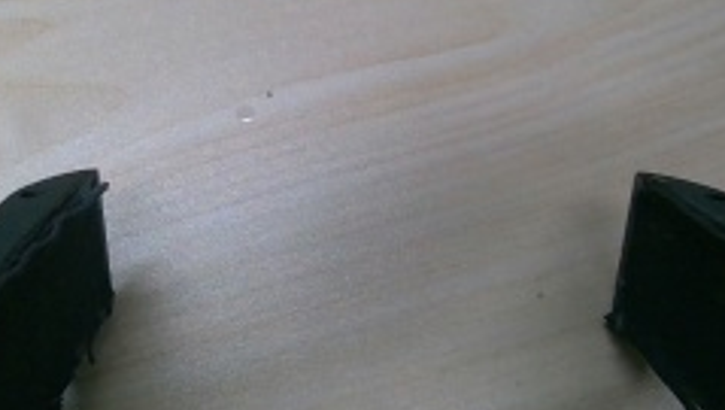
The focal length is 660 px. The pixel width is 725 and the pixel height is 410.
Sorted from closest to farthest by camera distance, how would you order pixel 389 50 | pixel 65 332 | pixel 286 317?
pixel 65 332 < pixel 286 317 < pixel 389 50

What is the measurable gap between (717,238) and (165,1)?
109 millimetres

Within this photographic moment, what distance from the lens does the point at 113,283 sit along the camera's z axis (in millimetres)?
107

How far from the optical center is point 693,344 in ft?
0.273

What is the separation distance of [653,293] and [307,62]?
75mm

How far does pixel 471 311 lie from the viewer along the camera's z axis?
11.2 centimetres

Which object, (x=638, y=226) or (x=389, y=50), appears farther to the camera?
(x=389, y=50)

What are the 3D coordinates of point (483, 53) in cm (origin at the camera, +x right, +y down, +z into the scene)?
(2.4, -3.1, 13.4)

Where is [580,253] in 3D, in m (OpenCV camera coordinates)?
(0.037, 0.008, 0.117)

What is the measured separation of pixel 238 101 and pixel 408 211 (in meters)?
0.039

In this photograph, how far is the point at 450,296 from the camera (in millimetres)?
112

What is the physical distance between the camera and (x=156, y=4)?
0.438 ft

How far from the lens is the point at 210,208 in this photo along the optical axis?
4.55 inches

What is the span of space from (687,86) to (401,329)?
0.249ft

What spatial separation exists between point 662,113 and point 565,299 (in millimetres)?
44

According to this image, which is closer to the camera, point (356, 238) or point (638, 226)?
point (638, 226)

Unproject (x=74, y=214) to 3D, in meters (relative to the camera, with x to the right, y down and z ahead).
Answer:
(-0.036, 0.001, 0.079)

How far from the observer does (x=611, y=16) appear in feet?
0.459

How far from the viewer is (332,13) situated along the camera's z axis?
0.444ft

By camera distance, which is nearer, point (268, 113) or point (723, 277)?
point (723, 277)

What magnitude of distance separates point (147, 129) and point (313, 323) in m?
0.048

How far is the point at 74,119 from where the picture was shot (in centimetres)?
12.1

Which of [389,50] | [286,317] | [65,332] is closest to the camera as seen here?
[65,332]
